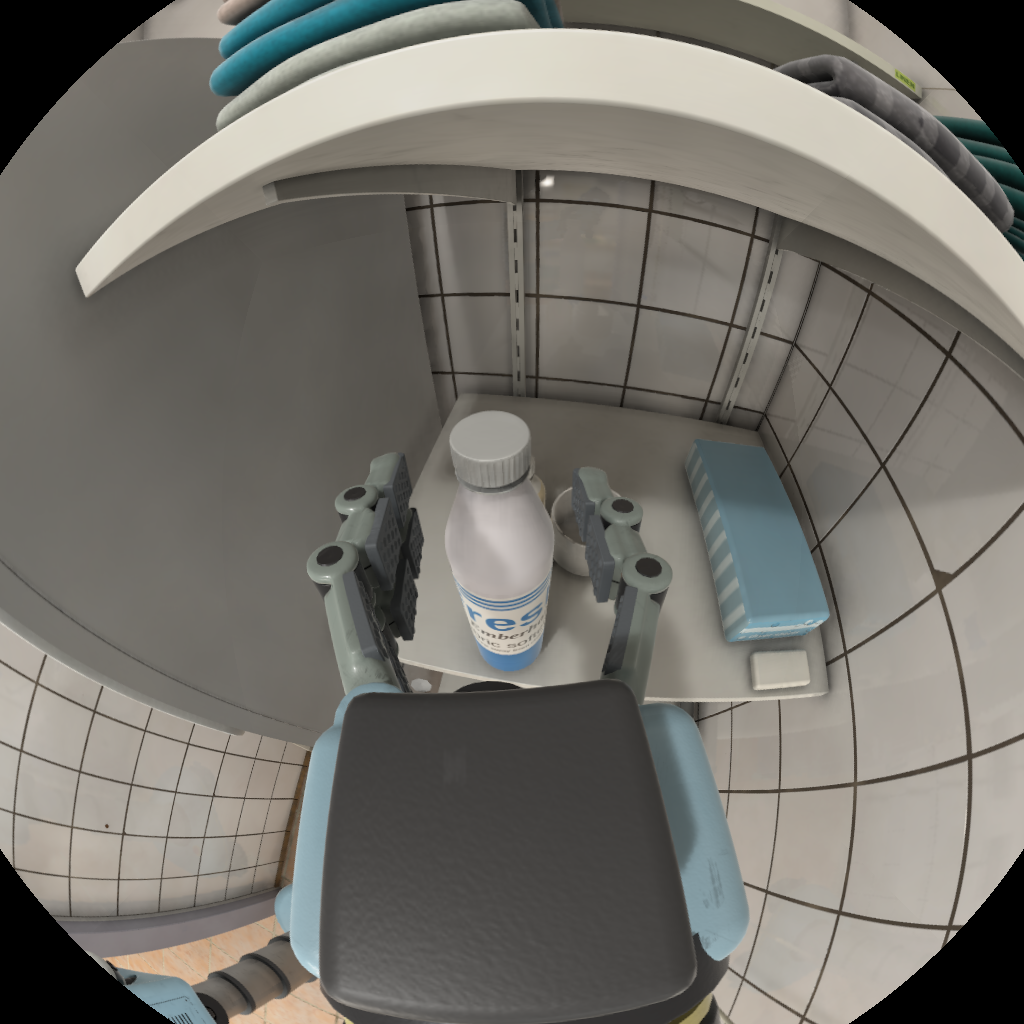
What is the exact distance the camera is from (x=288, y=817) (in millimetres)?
924

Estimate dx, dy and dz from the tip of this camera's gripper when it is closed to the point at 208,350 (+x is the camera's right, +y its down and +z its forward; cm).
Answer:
(-20.1, -10.7, 3.0)

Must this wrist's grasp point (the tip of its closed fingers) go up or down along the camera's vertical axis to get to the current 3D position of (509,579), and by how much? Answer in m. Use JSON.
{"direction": "down", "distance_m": 0.040}

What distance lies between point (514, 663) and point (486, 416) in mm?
246

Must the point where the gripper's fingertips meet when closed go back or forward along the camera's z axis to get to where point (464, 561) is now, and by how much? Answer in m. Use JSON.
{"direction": "forward", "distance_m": 0.051}

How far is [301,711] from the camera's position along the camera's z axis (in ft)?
1.041

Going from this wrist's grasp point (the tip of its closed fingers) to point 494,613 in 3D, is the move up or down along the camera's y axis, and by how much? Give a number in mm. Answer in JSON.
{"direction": "down", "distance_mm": 69}

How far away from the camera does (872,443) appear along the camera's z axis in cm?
28.4

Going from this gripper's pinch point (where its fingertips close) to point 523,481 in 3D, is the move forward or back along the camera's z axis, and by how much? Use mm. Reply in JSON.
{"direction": "forward", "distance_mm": 22}

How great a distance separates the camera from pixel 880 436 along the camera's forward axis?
0.269 meters

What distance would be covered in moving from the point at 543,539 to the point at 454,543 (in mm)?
48

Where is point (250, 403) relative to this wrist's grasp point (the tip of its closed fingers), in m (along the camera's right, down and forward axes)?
(-0.197, -0.081, 0.084)

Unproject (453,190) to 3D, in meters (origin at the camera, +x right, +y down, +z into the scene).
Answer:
(-0.043, -0.236, 0.197)

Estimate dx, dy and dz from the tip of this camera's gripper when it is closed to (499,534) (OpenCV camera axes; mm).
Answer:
(1, 15, 35)

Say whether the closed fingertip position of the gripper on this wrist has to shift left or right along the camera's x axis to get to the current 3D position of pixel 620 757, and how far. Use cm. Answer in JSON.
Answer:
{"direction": "right", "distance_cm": 1.7}

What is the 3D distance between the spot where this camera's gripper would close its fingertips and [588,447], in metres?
0.445

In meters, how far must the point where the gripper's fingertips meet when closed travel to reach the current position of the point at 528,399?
0.541

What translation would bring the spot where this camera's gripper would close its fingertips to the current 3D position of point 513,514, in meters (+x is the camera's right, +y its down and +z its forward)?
(0.008, 0.005, 0.032)

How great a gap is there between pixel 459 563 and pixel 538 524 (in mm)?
49

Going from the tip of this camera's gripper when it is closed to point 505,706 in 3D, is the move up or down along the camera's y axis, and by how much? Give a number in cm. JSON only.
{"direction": "down", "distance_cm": 2.3}
